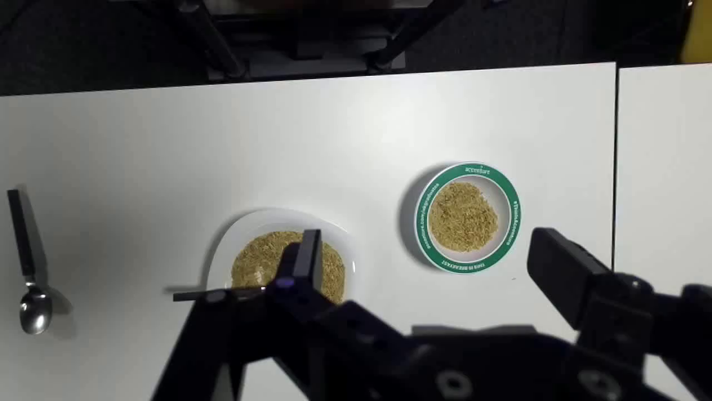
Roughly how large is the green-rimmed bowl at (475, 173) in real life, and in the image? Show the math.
Actual span ≈ 16.3 cm
Edges: (467, 162), (467, 273)
Apparent span = 273 - 162 = 111 px
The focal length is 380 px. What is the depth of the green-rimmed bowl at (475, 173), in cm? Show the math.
Depth = focal length × actual span / apparent span = 380 × 16.3 / 111 = 55.8 cm
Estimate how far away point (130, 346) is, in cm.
54.0
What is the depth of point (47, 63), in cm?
115.7
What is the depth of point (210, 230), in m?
0.54
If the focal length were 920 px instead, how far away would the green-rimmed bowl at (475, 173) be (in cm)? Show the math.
Depth = focal length × actual span / apparent span = 920 × 16.3 / 111 = 135.1 cm
